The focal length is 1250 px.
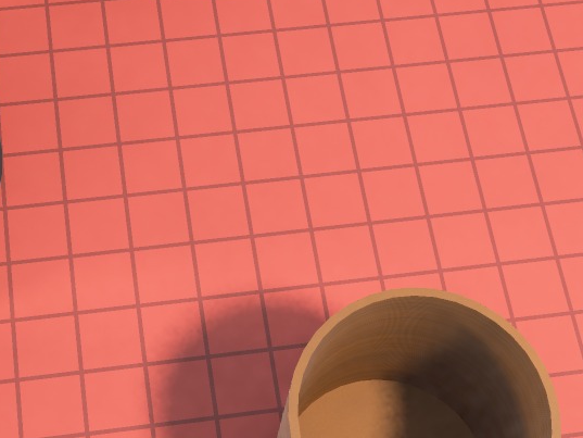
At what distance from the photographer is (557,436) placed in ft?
1.303

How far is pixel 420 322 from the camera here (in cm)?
43.5

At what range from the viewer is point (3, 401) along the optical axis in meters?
0.479

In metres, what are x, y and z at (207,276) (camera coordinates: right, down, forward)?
(-0.034, 0.024, 0.509)

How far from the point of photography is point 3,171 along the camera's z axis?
0.522 meters

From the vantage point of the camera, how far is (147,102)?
0.543m

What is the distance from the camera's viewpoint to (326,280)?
0.513m

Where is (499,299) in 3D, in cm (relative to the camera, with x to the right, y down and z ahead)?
(8.6, 3.3, 51.6)

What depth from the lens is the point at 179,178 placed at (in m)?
0.528

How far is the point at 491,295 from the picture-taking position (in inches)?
20.33

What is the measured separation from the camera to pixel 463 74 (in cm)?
56.3

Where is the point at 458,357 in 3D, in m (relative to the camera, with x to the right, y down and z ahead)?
(0.060, 0.050, 0.450)
